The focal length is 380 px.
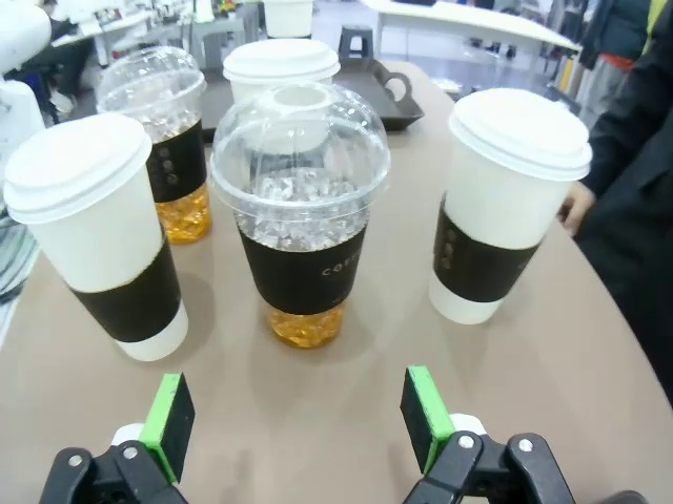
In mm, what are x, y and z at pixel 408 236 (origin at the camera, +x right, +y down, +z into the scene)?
(69, -25, 363)

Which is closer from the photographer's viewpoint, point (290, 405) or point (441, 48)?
point (290, 405)

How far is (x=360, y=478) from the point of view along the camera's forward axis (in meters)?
0.209

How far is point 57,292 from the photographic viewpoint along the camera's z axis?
295 mm

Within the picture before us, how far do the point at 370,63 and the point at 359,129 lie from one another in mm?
613

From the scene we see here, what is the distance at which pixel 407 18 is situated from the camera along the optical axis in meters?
1.514

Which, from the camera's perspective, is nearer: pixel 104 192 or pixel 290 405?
pixel 104 192

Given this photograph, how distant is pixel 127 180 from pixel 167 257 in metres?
0.080

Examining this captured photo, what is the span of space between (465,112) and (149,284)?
0.690ft

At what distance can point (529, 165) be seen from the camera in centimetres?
17.3

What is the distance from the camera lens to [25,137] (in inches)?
20.11

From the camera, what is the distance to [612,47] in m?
1.721

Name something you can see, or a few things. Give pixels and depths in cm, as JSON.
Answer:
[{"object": "iced cup", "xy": [301, 226], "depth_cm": 16.8}]

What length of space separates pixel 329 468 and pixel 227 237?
0.229 m

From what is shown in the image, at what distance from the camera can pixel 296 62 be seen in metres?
0.235

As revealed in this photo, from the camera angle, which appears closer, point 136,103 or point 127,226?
point 127,226

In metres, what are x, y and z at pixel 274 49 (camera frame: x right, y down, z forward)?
(-0.046, -0.158, 0.250)

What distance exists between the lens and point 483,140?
0.183 meters
